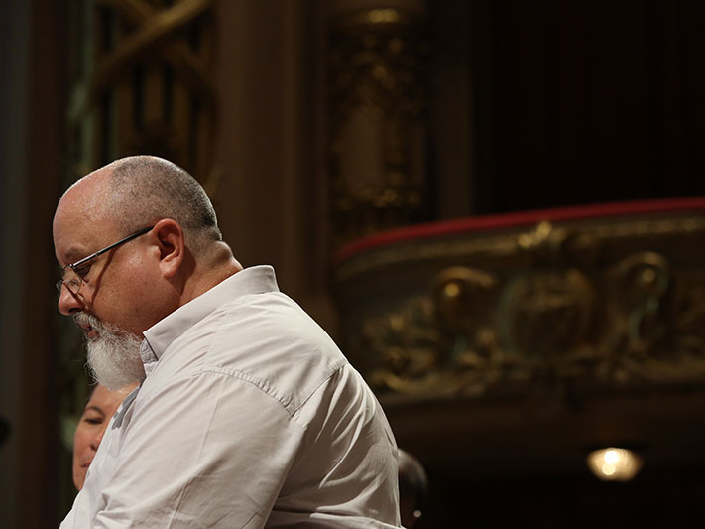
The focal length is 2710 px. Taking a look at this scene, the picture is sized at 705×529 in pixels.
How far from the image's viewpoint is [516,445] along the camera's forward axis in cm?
1439

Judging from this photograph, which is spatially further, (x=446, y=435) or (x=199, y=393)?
(x=446, y=435)

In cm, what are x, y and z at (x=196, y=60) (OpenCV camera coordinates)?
(-89, -117, 1553)

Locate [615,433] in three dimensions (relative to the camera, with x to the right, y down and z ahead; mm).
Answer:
(1326, 850, 13658)

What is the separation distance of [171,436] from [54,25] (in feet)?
42.9

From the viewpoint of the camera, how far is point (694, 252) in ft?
42.3

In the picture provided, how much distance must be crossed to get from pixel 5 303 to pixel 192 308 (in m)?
11.9

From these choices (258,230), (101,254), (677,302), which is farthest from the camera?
(258,230)

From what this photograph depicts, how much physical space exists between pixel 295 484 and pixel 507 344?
32.2ft

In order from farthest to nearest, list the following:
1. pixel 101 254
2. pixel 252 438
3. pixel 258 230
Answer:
pixel 258 230 → pixel 101 254 → pixel 252 438

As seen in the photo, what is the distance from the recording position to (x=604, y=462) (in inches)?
560

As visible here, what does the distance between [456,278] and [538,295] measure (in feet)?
1.77

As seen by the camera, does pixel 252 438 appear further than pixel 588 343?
No

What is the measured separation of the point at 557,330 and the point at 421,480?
6.29 metres

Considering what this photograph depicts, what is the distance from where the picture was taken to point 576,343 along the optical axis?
12.9 m

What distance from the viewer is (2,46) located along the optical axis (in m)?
16.2

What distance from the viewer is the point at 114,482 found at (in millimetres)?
3175

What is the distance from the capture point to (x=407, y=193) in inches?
612

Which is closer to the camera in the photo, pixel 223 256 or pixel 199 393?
pixel 199 393

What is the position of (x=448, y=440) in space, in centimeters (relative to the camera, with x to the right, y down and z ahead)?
(50, 92, 1416)

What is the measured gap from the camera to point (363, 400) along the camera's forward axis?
357cm

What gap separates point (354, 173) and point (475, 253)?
2646 millimetres

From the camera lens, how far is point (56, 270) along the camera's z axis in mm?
15375
